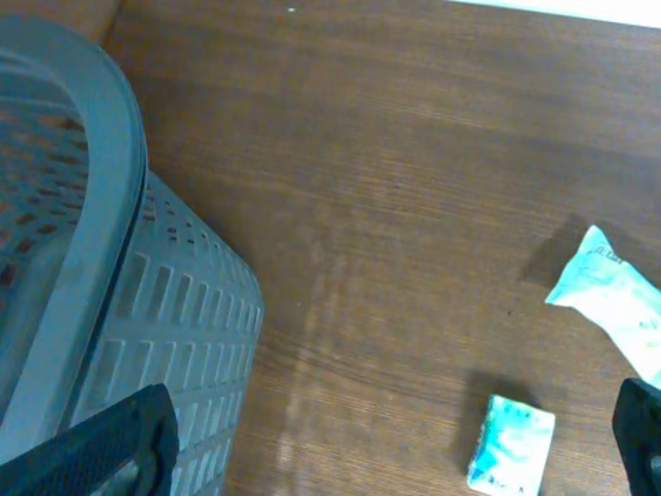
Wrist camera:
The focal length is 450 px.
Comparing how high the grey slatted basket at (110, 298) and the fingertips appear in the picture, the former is higher.
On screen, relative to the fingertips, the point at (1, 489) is lower.
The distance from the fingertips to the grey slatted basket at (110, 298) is 116 mm.
